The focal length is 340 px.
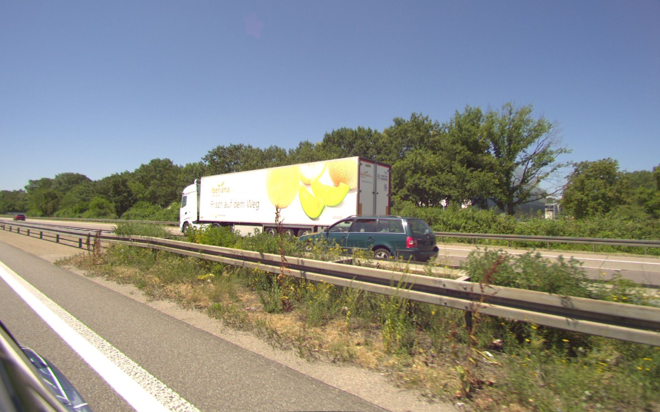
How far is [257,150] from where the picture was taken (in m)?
63.1

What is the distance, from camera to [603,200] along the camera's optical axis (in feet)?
146

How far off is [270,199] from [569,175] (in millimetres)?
52830

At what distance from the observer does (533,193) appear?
120 feet

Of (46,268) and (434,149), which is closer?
(46,268)

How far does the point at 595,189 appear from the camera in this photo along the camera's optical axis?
4515 cm

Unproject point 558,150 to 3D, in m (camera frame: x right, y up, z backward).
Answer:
(24.62, 5.55, -36.19)

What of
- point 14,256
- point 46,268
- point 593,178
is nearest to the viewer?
point 46,268

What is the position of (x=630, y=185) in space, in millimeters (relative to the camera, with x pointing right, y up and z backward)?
(40370, 2471, -45274)

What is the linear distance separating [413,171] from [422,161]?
3.59ft

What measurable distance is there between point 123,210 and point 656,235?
3066 inches

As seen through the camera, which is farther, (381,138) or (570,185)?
(570,185)

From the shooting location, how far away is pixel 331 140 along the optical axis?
48.4 m

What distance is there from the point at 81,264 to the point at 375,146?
1542 inches

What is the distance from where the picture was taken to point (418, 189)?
14.3 m

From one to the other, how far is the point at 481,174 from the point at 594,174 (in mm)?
27807

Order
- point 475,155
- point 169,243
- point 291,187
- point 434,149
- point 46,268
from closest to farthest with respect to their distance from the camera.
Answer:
point 169,243 → point 46,268 → point 291,187 → point 475,155 → point 434,149

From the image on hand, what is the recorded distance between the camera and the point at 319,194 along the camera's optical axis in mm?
15892

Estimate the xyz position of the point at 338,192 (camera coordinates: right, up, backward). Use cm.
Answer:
(61, 55, -1511)

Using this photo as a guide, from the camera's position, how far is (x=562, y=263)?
3044 mm

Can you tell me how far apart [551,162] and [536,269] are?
36.2m

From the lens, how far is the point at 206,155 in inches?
2687

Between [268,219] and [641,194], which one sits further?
[641,194]
